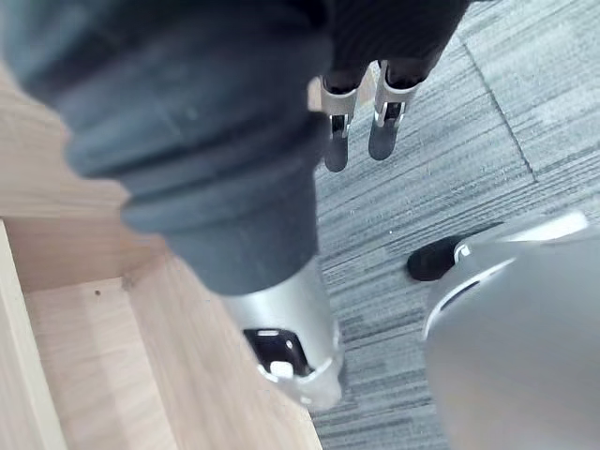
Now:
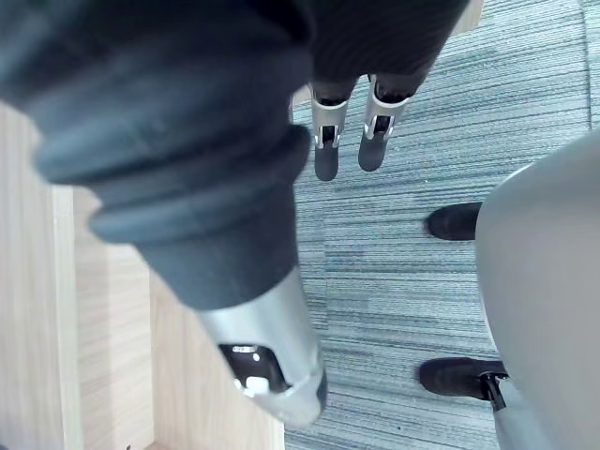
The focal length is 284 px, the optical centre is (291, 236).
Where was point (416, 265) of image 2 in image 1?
[415, 314]
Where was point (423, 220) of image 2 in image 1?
[403, 269]
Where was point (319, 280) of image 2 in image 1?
hidden
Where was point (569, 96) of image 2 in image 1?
[482, 120]
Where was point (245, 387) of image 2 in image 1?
on the gripper
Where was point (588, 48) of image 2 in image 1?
[481, 74]
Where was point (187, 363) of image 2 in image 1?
out of view
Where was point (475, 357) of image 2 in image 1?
hidden
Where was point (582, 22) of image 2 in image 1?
[467, 53]
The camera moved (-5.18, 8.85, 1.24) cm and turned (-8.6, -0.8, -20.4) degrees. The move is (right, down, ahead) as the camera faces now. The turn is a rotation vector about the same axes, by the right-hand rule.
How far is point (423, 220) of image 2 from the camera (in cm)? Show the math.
Same point in image 1: (403, 269)
Lens distortion: small
Corrected for the turn = (403, 269) rotated by (8.6, 0.8, 20.4) degrees = (395, 264)
Shift in y = 264 - 220 = 44 px
Pixels from centre = 264 - 236 = 28 px
Depth = (focal length * move down - pixels from centre * move ahead) / shift = (284 * 8.85 - 28 * 1.24) / 44 = (2513.4 - 34.72) / 44 = 2478.68 / 44 = 56.3 cm
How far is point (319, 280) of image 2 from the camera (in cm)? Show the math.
Same point in image 1: hidden, so can't triangulate
Depth by eye: about 65.8 cm
